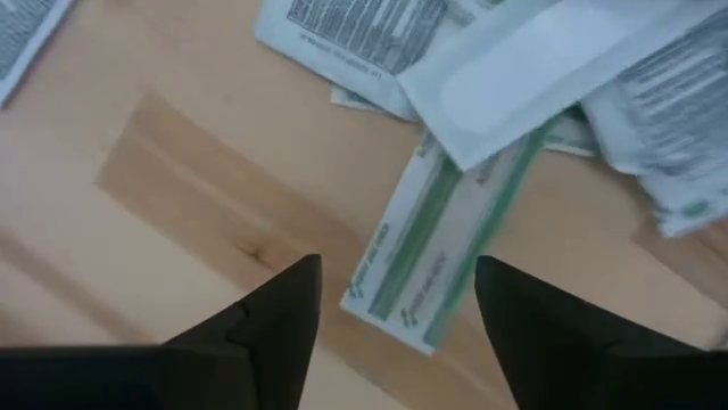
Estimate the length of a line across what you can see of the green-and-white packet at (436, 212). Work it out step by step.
Actual size ≈ 3.4 cm
Edges: (395, 191), (489, 240)
Size in pixels = √((489 − 395)² + (240 − 191)²) = 106 px
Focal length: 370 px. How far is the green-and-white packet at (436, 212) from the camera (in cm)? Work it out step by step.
Distance from the camera = focal length × actual size ÷ size in pixels = 370 × 3.4 ÷ 106 = 11.9 cm
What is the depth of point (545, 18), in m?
0.10
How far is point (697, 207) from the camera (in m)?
0.11
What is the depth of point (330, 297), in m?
0.13
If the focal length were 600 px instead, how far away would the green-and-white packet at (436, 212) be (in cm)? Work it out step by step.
Distance from the camera = focal length × actual size ÷ size in pixels = 600 × 3.4 ÷ 106 = 19.2 cm
